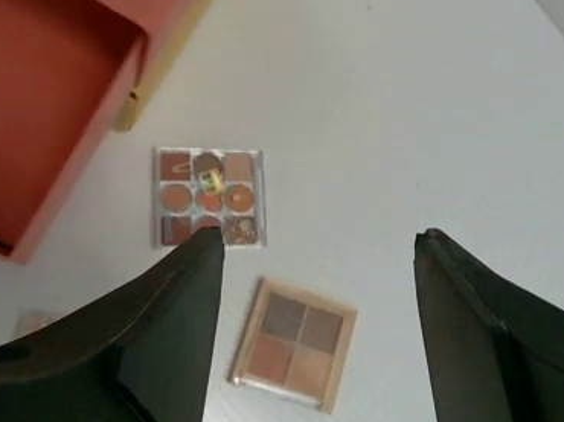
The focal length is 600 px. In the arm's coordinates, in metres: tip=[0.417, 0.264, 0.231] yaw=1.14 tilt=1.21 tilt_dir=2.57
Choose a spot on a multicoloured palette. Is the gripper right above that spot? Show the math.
Multicoloured palette: pixel (209, 195)
Going straight down, the gripper lands at: (177, 309)
Gap right in the picture: about 0.015 m
Gap up in the picture: about 0.073 m
Picture right, in the arm's axes = (cos(yaw), sin(yaw)) = (cos(1.14), sin(1.14)) = (0.418, 0.909)
Picture up, in the arm's axes = (-sin(yaw), cos(yaw)) = (-0.909, 0.418)
Move = gap right * picture right + gap up * picture up = 0.015 * (0.418, 0.909) + 0.073 * (-0.909, 0.418) = (-0.060, 0.044) m
Target = tip + move = (0.417, 0.264) + (-0.060, 0.044) = (0.357, 0.308) m
Distance to move = sqrt((-0.060)^2 + 0.044^2) = 0.074 m
Lined up (within 0.02 m)? 0.074 >= 0.02, so no
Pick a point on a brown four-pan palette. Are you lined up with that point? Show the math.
Brown four-pan palette: pixel (293, 345)
Going straight down, the gripper lands at: (177, 309)
Gap right in the picture: about 0.074 m
Gap up in the picture: about -0.020 m
Picture right, in the arm's axes = (cos(yaw), sin(yaw)) = (cos(1.14), sin(1.14)) = (0.418, 0.909)
Picture up, in the arm's axes = (-sin(yaw), cos(yaw)) = (-0.909, 0.418)
Move = gap right * picture right + gap up * picture up = 0.074 * (0.418, 0.909) + (-0.020) * (-0.909, 0.418) = (0.049, 0.059) m
Target = tip + move = (0.417, 0.264) + (0.049, 0.059) = (0.466, 0.323) m
Distance to move = sqrt(0.049^2 + 0.059^2) = 0.077 m
Lined up (within 0.02 m)? 0.077 >= 0.02, so no
